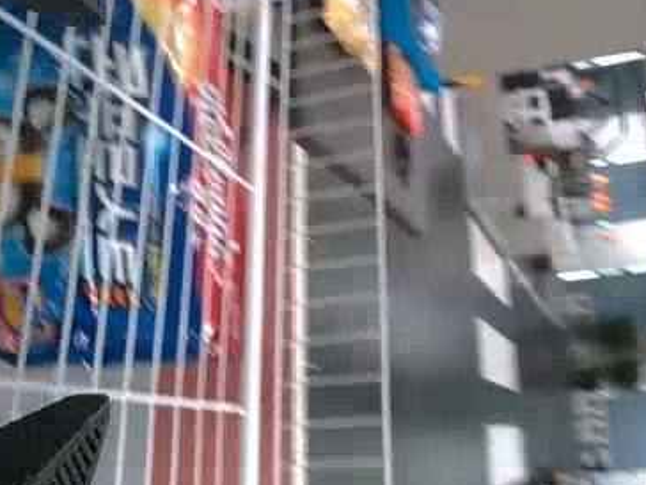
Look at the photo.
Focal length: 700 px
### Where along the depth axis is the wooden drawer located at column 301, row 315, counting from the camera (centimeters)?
No wooden drawer in this image

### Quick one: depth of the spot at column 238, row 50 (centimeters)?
55.6

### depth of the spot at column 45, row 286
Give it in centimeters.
44.7

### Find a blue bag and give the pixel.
column 133, row 174

